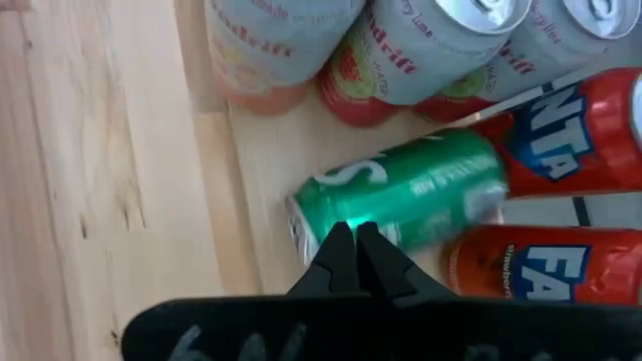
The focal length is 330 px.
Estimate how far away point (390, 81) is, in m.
0.163
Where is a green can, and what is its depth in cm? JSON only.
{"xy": [426, 189], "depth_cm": 17.1}
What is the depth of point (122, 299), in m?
0.217
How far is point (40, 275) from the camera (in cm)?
20.5
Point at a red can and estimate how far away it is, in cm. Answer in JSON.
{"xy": [565, 138], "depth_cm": 16.9}
